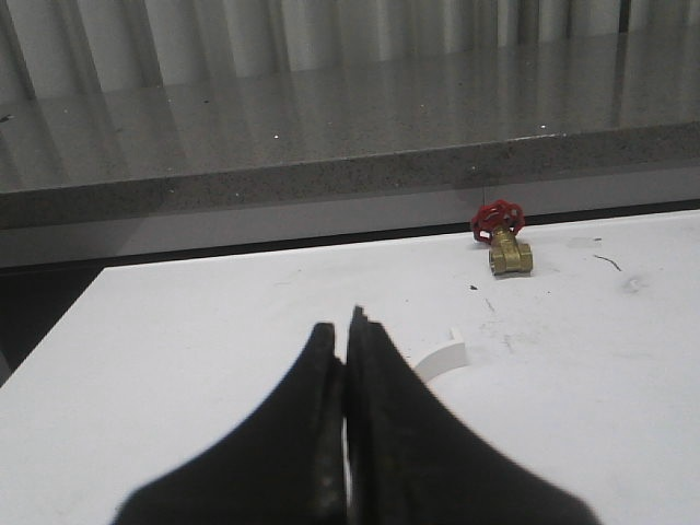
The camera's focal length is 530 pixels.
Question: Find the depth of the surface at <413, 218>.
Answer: Close to 57.6 cm.

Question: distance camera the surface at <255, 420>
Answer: The camera is 8.0 cm from the surface at <255, 420>.

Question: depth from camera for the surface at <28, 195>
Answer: Maybe 56.7 cm.

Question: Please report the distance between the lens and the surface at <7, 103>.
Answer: It's roughly 115.3 cm from the lens.

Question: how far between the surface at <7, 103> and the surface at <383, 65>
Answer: I'd say 80.4 cm.

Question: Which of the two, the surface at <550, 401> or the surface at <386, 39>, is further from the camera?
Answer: The surface at <386, 39>.

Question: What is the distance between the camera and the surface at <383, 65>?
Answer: About 109.0 cm from the camera.

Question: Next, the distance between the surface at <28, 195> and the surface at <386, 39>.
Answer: It's about 79.3 cm.

